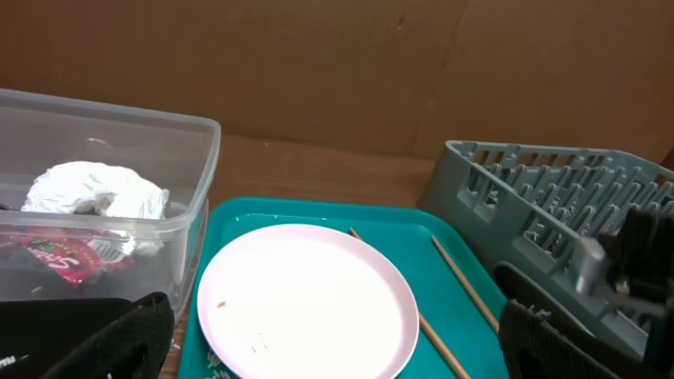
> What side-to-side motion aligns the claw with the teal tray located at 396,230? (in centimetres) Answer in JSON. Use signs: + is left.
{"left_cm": -7}
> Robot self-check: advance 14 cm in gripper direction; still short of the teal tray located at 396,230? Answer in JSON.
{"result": true}
